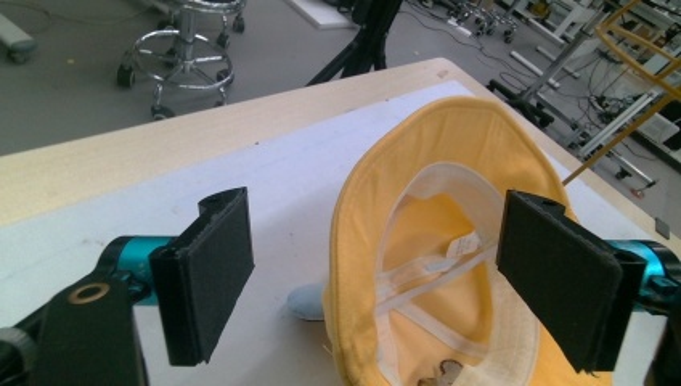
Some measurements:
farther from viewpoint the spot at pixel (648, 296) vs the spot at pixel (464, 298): The spot at pixel (464, 298)
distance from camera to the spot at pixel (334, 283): 11.4 cm
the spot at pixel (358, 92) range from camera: 47.5 cm
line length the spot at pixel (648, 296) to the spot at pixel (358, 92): 43.8 cm
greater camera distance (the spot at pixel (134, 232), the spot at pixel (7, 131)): The spot at pixel (7, 131)
